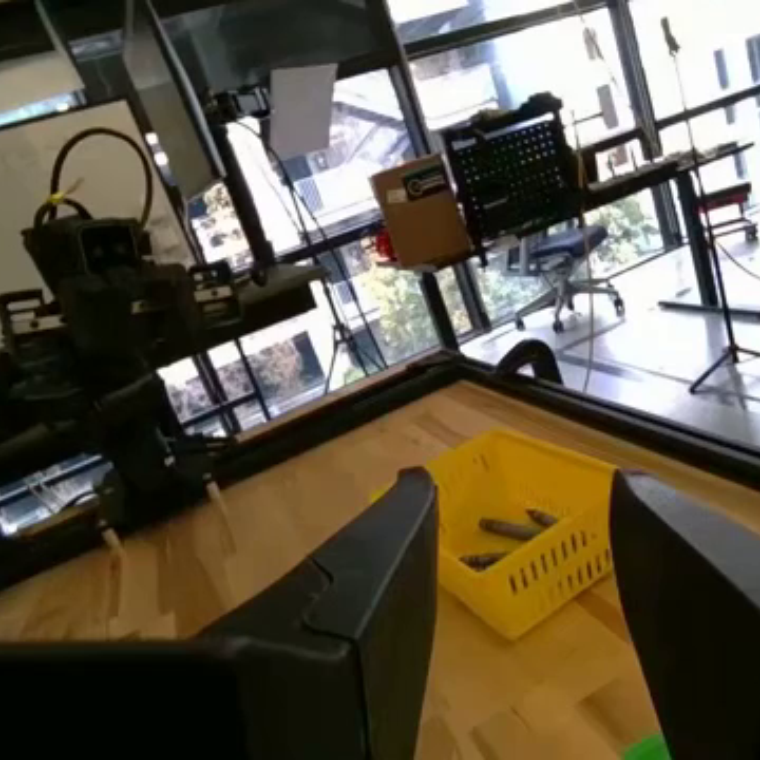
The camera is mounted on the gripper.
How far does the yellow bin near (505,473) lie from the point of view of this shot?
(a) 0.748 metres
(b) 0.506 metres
b
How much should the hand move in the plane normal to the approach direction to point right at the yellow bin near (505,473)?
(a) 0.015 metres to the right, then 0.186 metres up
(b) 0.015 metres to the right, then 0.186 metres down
b
